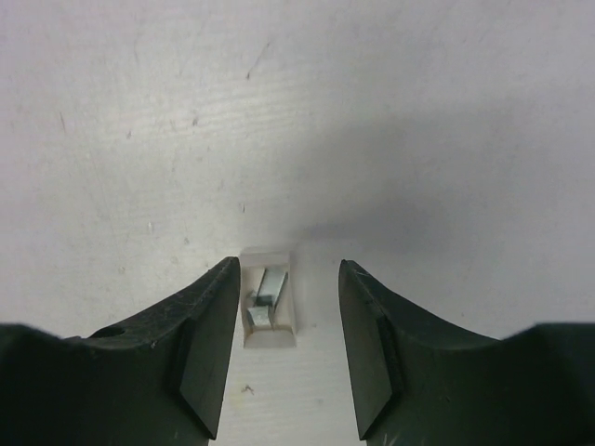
In this picture, how far from the camera is the spot at <184, 305> (meters)?

0.093

is the spot at <365, 291> behind the spot at <235, 152> depth-wise
True or false?

False.

Pick the nearer of the spot at <486, 120> and the spot at <264, 407>.

spot at <486, 120>

